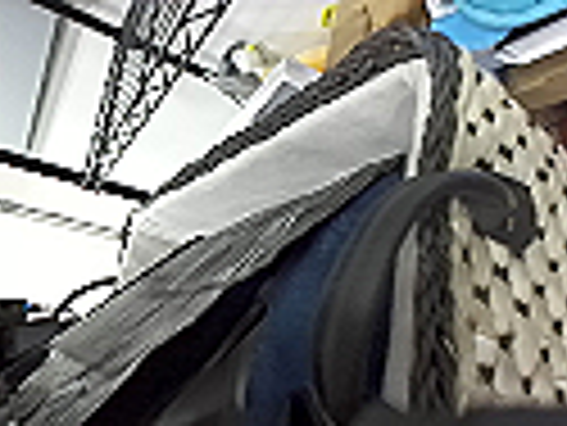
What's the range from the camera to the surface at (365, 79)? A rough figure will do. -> The surface at (365, 79) sits 21 cm from the camera.
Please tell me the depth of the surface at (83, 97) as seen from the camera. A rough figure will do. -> Looking through the camera, the surface at (83, 97) is about 101 cm away.
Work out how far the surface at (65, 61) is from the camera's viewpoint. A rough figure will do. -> The z-distance from the camera to the surface at (65, 61) is 89 cm.
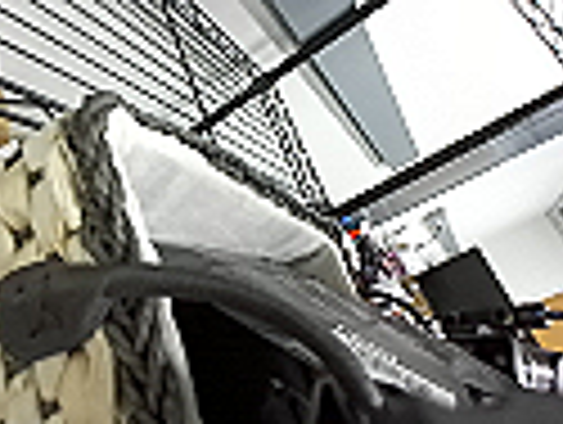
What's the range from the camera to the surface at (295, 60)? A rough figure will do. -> The surface at (295, 60) sits 77 cm from the camera.
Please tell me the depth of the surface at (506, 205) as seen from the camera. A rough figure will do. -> Looking through the camera, the surface at (506, 205) is about 324 cm away.
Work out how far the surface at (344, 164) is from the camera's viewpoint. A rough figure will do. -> The z-distance from the camera to the surface at (344, 164) is 145 cm.
